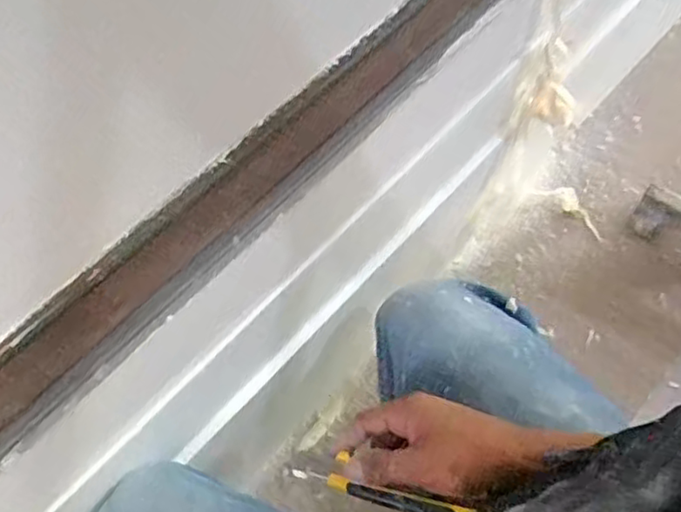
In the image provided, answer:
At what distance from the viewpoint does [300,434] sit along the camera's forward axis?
0.836 metres

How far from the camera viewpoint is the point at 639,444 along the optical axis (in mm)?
368

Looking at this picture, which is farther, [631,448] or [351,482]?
[351,482]

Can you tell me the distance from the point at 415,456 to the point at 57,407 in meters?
0.248

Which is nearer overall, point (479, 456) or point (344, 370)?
point (479, 456)

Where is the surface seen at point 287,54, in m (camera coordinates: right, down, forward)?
(-0.034, -0.131, 0.449)

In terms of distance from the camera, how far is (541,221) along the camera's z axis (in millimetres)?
995

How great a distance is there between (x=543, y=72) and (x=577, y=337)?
0.340 m

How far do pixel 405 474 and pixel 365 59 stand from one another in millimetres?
304

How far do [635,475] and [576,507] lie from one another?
0.034 metres

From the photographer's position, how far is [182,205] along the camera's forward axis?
451mm

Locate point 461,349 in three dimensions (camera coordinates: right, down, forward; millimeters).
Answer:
(105, 81, 593)

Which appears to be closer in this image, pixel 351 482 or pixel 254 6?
pixel 254 6

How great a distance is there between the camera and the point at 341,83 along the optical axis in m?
0.506

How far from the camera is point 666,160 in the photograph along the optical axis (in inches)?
42.36

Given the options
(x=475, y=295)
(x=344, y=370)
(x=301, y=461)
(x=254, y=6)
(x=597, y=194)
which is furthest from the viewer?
(x=597, y=194)

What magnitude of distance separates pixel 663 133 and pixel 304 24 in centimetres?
85.0

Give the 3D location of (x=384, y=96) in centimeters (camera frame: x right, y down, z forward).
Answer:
(3.7, -13.4, 57.5)

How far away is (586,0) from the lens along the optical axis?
1.097 metres

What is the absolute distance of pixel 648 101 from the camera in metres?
1.065

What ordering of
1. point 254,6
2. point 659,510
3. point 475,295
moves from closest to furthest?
1. point 659,510
2. point 254,6
3. point 475,295

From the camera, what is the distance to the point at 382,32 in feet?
1.679

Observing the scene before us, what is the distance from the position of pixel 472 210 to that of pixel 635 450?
558 mm
